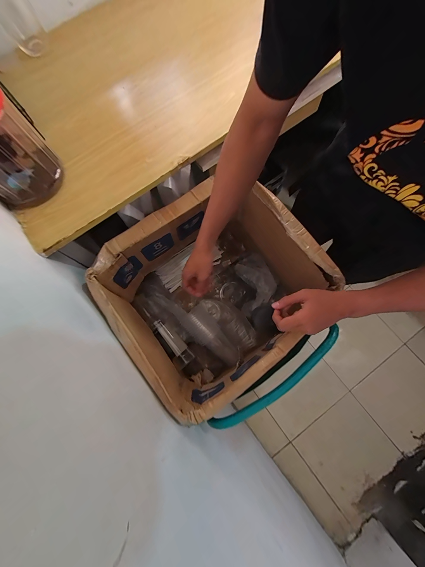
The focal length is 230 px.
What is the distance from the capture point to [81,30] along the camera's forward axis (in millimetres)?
579

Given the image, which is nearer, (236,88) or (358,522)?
(236,88)

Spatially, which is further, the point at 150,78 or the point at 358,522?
the point at 358,522

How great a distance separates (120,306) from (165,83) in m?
0.547

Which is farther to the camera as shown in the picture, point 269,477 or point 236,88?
point 269,477

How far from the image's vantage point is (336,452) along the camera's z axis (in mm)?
1111

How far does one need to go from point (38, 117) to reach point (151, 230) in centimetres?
35.4

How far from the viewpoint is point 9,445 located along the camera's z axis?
0.298 m

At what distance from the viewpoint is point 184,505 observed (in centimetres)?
103.3

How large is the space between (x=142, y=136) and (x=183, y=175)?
0.117 meters

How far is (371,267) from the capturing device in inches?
22.76

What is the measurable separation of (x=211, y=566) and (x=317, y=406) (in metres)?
0.767

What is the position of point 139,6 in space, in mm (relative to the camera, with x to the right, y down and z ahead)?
(-194, -734, 603)

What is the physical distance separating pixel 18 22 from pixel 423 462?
2.195m

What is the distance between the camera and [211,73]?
53.6 cm

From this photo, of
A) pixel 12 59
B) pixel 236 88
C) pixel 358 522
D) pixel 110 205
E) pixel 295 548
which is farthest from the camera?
pixel 358 522

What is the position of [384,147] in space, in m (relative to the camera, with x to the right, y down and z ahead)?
(0.228, -0.180, 0.302)

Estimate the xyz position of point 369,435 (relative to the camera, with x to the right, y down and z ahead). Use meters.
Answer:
(0.773, 0.749, 1.119)

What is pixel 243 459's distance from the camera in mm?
1172

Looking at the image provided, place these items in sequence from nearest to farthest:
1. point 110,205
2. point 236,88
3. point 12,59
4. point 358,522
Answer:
point 110,205, point 236,88, point 12,59, point 358,522

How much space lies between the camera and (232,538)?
934 millimetres

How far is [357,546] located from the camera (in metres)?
0.958

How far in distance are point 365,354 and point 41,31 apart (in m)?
1.790
